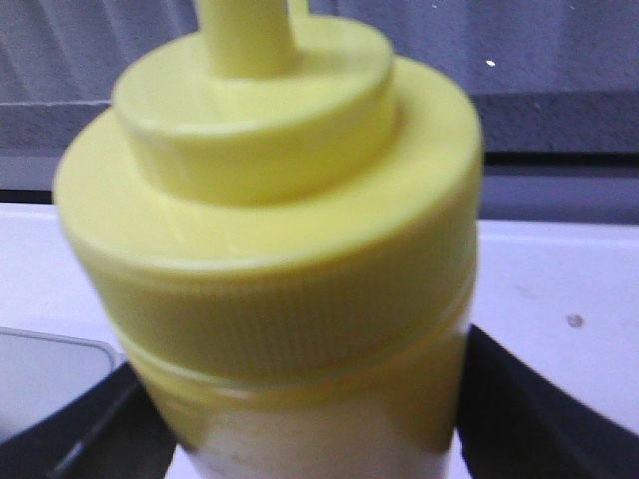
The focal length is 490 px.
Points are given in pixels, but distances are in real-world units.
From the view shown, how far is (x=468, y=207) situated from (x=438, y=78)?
0.023m

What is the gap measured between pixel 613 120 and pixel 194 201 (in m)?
0.299

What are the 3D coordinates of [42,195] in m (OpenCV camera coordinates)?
(-0.256, -0.031, 0.463)

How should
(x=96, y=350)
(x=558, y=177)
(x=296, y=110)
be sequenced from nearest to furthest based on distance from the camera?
(x=296, y=110), (x=96, y=350), (x=558, y=177)

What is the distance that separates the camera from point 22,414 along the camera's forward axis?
0.726ft

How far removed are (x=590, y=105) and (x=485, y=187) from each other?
84 millimetres

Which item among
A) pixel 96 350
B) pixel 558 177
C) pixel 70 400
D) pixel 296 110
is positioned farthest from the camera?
pixel 558 177

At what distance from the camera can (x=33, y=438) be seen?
0.070m

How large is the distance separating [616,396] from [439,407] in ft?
0.661

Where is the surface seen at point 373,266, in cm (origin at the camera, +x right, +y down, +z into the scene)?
(0.7, 0.5, 5.8)

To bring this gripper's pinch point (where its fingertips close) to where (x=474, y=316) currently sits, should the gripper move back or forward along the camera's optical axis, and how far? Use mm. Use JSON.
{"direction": "forward", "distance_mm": 165}

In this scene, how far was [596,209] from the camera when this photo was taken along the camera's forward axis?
1.109 feet

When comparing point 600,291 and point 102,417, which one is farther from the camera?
point 600,291

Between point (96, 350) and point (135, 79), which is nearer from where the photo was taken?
point (135, 79)

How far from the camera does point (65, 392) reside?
22.9 centimetres

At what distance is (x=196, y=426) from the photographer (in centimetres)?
7.4

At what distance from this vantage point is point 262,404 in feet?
0.215

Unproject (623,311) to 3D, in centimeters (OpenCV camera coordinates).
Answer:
(16.8, 4.6, 27.2)

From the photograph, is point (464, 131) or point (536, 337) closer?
point (464, 131)

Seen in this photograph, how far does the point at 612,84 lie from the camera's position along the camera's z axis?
28.5cm

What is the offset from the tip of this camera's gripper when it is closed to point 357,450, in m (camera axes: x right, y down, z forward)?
(0.003, 0.001, -0.042)

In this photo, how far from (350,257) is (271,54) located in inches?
1.11

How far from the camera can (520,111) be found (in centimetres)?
29.8

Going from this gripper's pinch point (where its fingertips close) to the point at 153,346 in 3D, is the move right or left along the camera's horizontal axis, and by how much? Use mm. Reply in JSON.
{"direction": "left", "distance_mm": 24}

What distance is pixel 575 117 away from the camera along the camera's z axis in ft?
0.955

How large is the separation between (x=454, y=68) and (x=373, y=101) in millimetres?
300

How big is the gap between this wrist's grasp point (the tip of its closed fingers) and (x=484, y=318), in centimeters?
18.8
